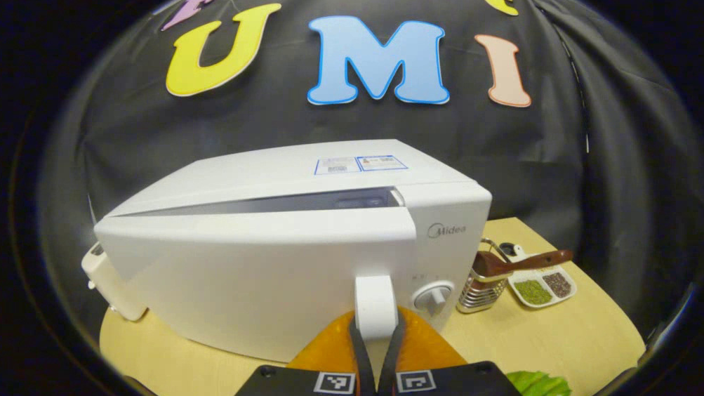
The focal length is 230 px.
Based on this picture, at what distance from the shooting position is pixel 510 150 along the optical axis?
0.523 m

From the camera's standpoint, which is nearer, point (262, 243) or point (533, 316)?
point (262, 243)

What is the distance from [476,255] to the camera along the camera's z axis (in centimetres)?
29.2

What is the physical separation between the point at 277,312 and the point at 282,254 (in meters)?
0.072

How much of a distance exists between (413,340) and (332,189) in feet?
0.388

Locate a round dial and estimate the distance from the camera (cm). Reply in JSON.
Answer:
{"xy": [434, 298], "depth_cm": 18.3}

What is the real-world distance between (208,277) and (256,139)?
1.415 ft

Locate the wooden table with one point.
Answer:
(575, 333)

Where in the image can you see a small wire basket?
(480, 288)

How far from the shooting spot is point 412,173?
0.183 meters

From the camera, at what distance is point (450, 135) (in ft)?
1.715

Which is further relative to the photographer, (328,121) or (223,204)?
(328,121)

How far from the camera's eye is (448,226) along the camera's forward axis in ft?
0.507

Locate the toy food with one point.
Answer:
[540, 390]

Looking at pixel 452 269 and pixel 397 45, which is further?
pixel 397 45

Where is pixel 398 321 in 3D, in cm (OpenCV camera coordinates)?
(2.5, 7.9, 10.7)

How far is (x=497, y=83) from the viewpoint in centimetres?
45.8

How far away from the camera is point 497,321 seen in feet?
0.856

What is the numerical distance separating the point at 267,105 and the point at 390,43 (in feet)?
1.119

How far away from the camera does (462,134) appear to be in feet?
1.708

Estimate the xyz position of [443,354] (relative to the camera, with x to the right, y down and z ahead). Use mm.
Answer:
(40, 82, 73)
